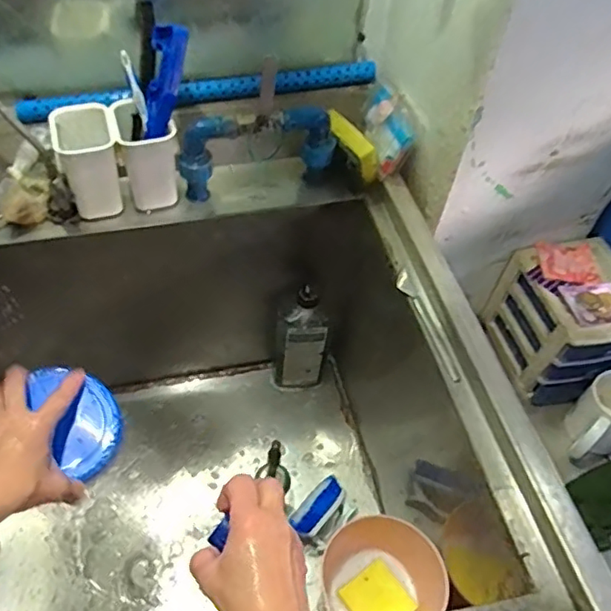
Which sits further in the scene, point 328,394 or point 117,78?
point 328,394

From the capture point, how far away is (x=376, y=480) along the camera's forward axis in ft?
3.26

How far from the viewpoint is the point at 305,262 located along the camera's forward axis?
936 mm

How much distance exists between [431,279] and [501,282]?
0.23m

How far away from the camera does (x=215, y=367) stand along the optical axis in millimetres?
1071

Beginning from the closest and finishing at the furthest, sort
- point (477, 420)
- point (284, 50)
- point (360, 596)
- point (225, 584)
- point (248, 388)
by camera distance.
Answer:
point (225, 584) < point (477, 420) < point (360, 596) < point (284, 50) < point (248, 388)

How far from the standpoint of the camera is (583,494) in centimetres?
77.3

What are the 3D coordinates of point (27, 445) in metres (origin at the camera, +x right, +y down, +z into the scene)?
(-0.238, 0.120, 0.471)

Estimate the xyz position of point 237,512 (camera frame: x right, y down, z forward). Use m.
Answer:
(-0.052, 0.158, 0.430)

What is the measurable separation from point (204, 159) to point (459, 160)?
31.3 cm

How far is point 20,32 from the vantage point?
726 mm

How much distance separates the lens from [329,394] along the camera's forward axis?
1072 mm

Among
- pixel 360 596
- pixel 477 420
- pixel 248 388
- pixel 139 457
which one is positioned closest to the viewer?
pixel 477 420

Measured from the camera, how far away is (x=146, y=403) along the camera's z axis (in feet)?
3.33

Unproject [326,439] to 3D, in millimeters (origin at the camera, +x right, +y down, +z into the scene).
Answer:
(35, 238, 1014)

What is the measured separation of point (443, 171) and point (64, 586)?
0.79m

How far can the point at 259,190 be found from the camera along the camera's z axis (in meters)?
0.81

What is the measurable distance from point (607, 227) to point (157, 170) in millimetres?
641

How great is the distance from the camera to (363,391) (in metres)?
1.09

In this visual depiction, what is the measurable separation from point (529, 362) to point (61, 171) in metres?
0.70

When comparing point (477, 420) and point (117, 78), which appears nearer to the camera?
point (477, 420)

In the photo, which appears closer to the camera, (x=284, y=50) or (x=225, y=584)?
(x=225, y=584)

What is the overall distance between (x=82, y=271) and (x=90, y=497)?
1.232 ft
